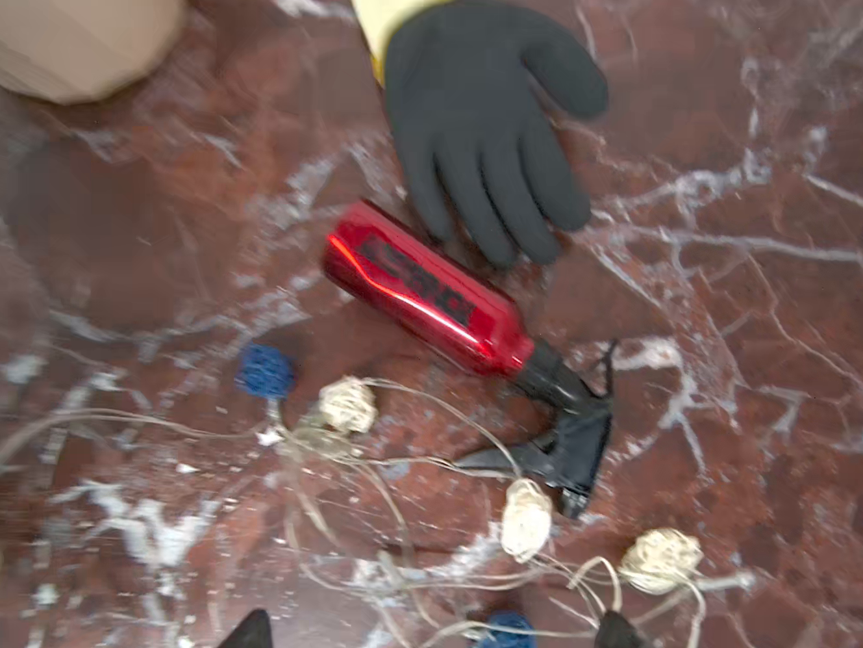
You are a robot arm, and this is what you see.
- Which side of the image should the blue ball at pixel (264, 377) move toward to become horizontally centred? Format: JSON
- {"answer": "right"}
- which way should the gripper go, right or left, to give the black glove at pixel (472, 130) more room? Format: JSON
- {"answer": "left"}
- Image-space vertical direction needed to move the blue ball onto the black glove: up or down? Format: JSON
- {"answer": "up"}
